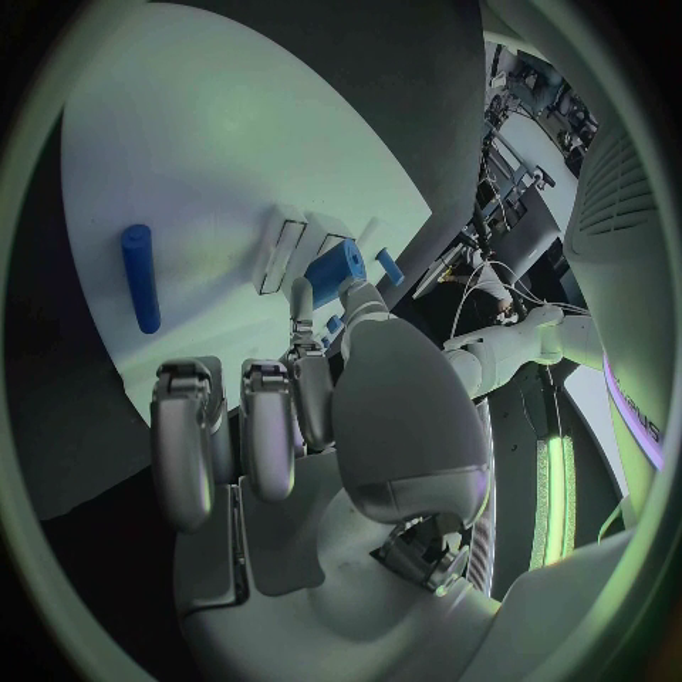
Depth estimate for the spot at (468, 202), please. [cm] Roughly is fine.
About 37 cm from the camera.

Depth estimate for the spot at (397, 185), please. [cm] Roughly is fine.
About 16 cm from the camera.

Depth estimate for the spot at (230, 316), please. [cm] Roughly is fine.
About 15 cm from the camera.

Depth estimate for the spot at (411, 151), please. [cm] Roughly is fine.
About 14 cm from the camera.

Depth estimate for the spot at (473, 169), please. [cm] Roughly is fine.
About 24 cm from the camera.

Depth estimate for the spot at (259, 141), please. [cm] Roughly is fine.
About 7 cm from the camera.

